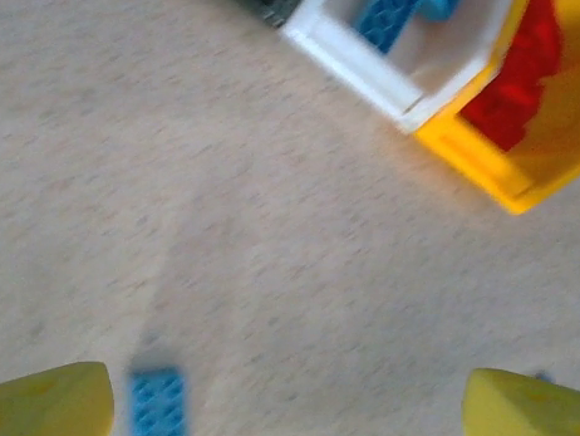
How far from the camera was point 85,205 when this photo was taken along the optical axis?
289mm

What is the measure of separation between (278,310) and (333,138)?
13.1 cm

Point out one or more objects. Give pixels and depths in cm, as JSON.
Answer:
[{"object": "white bin", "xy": [362, 68], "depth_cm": 33.0}, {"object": "yellow bin", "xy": [468, 152], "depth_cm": 36.7}]

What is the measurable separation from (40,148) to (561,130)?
38.3cm

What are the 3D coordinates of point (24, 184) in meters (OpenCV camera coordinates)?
(-0.152, -0.019, 0.275)

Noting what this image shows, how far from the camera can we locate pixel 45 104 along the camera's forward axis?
28.2 cm

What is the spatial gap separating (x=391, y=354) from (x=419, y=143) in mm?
167

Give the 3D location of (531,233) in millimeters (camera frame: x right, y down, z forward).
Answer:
(218, 14, 442)

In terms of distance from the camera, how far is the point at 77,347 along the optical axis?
0.282 meters

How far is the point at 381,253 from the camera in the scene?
14.71 inches

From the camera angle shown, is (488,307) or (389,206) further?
(488,307)

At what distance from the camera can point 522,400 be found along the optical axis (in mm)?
76

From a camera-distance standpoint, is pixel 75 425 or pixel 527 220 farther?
pixel 527 220

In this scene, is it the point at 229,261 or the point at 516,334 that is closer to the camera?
the point at 229,261

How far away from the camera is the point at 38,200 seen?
278 mm

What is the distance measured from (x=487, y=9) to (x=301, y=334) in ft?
0.857

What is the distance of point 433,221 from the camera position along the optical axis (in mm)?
397

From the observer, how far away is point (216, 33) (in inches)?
12.94
